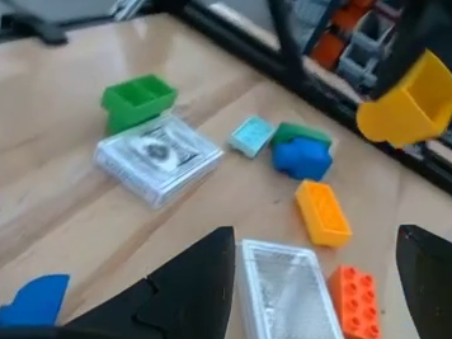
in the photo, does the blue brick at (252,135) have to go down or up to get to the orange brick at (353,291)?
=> down
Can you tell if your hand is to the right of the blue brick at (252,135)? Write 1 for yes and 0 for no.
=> 1
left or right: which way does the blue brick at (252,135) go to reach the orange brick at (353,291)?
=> right
